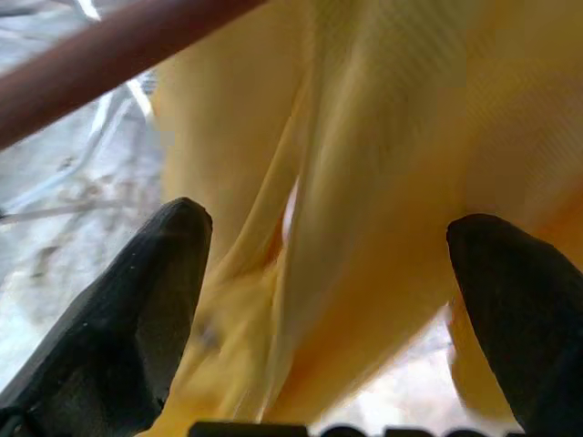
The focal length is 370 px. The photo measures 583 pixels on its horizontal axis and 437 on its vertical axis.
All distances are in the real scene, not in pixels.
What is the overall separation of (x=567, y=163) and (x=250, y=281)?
0.300ft

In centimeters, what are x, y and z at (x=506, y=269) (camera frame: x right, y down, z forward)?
(4.5, 1.1, 7.6)

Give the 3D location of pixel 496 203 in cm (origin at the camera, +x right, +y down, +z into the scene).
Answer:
(5.2, -0.3, 9.2)

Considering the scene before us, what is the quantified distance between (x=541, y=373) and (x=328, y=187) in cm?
5.2

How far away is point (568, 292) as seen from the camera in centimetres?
6.5

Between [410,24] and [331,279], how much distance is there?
6.0cm

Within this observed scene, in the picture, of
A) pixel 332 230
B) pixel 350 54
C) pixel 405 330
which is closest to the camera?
pixel 350 54

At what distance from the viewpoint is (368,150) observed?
71 mm

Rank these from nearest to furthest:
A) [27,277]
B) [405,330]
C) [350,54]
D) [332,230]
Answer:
[350,54] < [332,230] < [405,330] < [27,277]

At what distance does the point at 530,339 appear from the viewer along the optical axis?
68 mm

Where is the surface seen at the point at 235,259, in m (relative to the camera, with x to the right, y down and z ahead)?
(-0.018, 0.015, 0.120)

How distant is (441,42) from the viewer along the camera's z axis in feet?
0.208

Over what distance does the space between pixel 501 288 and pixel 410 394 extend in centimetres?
89.3

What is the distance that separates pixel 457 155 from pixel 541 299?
3.3 centimetres

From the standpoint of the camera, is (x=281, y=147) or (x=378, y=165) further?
(x=281, y=147)

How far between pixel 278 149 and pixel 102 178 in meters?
1.016

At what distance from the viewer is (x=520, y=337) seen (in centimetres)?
7.1

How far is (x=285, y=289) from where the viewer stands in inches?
3.96

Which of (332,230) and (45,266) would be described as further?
(45,266)

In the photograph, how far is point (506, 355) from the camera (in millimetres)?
76

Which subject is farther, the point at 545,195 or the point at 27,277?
the point at 27,277

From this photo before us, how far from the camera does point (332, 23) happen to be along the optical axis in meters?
0.063

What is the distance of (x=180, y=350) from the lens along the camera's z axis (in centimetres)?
7.8
